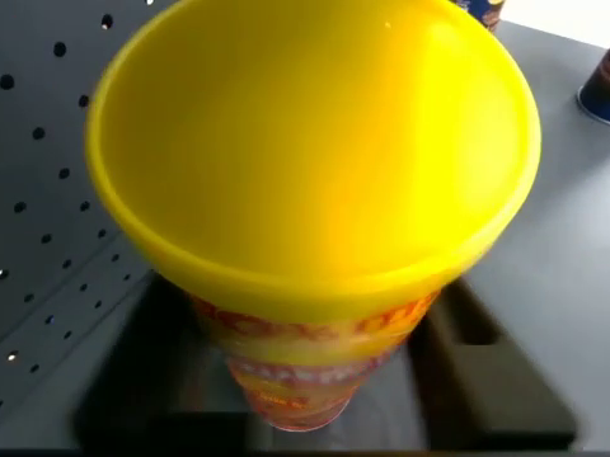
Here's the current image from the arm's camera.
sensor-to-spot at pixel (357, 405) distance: 23.2 centimetres
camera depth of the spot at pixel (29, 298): 21.3 centimetres
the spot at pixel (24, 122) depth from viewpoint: 17.7 centimetres
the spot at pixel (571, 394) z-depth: 23.9 centimetres
